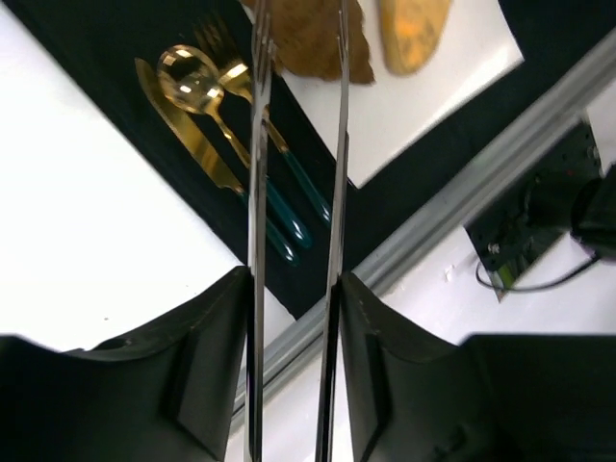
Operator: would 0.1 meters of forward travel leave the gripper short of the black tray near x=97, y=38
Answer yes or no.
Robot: Yes
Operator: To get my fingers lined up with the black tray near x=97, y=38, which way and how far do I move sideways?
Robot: Left: 0.135 meters
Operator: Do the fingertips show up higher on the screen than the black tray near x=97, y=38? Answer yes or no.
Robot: No
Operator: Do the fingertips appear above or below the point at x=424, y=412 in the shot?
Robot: Above
